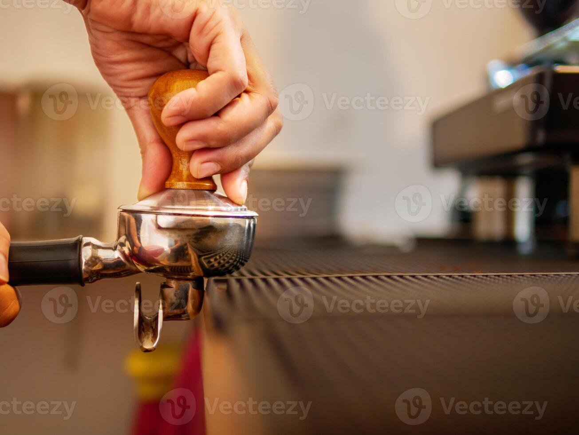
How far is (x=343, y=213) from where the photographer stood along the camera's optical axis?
1.84 m

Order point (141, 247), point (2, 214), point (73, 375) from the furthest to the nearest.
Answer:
point (2, 214)
point (73, 375)
point (141, 247)

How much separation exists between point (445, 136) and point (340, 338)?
29.7 inches

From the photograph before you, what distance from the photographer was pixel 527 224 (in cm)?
129

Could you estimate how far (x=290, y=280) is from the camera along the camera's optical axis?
1.25 feet

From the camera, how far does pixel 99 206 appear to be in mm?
1827

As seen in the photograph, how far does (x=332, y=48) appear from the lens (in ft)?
6.16

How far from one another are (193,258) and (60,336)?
1.72 ft

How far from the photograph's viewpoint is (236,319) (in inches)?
10.8

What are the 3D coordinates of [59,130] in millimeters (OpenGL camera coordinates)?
(-897, 338, -1846)

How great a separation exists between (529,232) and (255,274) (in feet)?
3.43

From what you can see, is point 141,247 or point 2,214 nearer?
point 141,247

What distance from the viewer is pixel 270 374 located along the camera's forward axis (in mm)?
253

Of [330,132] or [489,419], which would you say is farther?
[330,132]

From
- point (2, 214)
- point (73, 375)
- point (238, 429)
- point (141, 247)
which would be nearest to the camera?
point (238, 429)

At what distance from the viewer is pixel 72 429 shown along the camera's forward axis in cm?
74

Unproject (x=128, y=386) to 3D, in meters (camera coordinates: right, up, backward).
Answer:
(-0.28, -0.30, -0.83)

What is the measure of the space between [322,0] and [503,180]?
1065mm

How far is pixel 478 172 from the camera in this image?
42.9 inches

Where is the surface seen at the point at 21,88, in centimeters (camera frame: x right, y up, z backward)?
(-102, 49, -180)

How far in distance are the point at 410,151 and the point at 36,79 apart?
1.48m

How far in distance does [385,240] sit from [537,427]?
948mm
